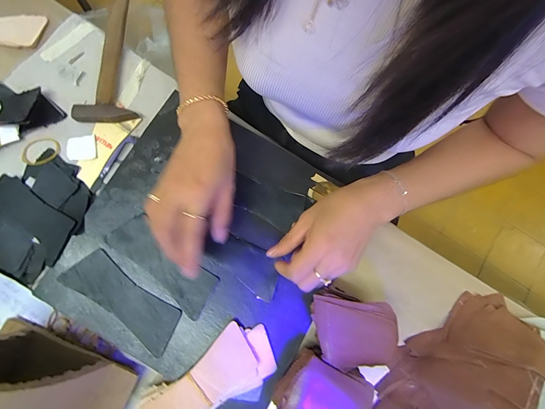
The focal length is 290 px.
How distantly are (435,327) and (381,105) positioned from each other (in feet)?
1.01

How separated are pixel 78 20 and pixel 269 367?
0.55 m

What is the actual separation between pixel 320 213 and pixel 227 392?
0.718 ft

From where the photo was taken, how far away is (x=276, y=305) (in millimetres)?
346

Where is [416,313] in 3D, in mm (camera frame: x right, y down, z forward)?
(185, 140, 370)

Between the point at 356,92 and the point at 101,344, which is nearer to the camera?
the point at 356,92

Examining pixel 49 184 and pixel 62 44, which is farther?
pixel 62 44

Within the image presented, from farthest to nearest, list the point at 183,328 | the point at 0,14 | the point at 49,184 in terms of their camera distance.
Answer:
the point at 0,14, the point at 49,184, the point at 183,328

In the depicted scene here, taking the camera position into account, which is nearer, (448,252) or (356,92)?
(356,92)

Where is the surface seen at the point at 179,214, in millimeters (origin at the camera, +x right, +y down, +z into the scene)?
(-86, 9, 267)

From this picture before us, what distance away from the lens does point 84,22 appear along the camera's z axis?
0.43 metres

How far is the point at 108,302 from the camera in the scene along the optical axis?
0.33 metres

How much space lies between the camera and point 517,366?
330 mm

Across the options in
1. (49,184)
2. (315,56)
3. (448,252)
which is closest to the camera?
(315,56)

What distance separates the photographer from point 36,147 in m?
0.38

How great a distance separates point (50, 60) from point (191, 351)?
17.47 inches

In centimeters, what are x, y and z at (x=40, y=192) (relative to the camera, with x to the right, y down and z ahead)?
(-29.4, -1.5, 36.4)

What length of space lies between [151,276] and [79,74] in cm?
30.9

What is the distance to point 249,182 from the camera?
1.220 feet

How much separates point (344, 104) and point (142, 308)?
30.7cm

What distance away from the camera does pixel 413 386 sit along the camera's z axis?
0.35 metres

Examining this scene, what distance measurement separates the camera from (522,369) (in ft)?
1.08

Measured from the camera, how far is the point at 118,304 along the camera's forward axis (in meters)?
0.33
